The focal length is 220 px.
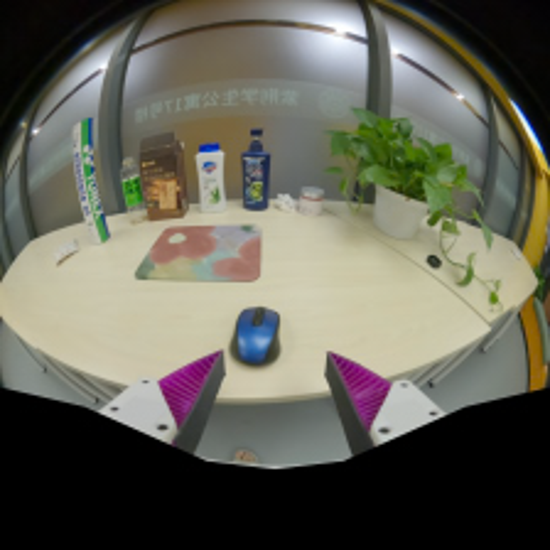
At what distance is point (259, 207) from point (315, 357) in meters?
0.455

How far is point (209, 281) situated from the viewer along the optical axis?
366mm

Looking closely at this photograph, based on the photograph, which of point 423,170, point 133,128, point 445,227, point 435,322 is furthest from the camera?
point 133,128

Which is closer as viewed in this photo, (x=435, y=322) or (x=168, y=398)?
(x=168, y=398)

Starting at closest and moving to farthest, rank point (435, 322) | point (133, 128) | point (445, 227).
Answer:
1. point (435, 322)
2. point (445, 227)
3. point (133, 128)

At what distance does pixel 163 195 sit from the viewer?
1.682 ft

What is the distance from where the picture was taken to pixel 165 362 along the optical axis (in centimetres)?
24.1

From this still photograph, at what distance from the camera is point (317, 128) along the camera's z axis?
61.6cm

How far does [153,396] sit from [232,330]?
0.701ft

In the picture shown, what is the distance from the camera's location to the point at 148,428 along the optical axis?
0.056m

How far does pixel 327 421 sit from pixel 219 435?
1.607 feet

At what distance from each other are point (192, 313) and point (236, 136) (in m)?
0.610

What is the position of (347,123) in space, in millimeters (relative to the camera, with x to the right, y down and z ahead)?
(261, -544, 603)

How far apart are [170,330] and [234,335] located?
4.10 inches

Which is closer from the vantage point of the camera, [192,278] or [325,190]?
[192,278]

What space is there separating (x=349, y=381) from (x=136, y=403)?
4.68 inches

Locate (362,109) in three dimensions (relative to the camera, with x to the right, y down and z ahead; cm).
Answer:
(22.5, -42.7, 39.4)

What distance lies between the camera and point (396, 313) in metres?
0.325

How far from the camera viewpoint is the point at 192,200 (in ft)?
2.431

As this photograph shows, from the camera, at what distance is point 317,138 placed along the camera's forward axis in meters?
0.642

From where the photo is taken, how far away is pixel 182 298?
0.332 metres

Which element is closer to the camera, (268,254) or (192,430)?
(192,430)

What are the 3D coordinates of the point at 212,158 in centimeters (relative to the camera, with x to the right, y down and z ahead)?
(-16.4, -30.2, 48.5)
